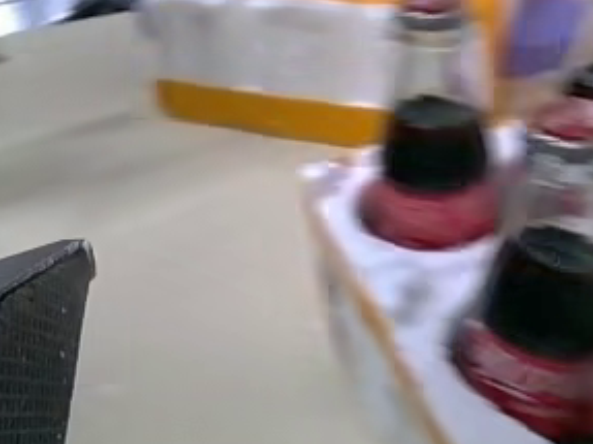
Please tell me the depth of the point at (32, 314) as seen from the camera. -> About 8.1cm
What is the distance between the camera and the point at (44, 420)? -> About 8.1cm
Which one is closer up, the point at (540, 122) or the point at (414, 389)? -> The point at (540, 122)
what is distance of the point at (348, 409) to the camera -> About 38.7cm
Could you estimate how far the point at (428, 73) is from the camera? -> About 30.5cm
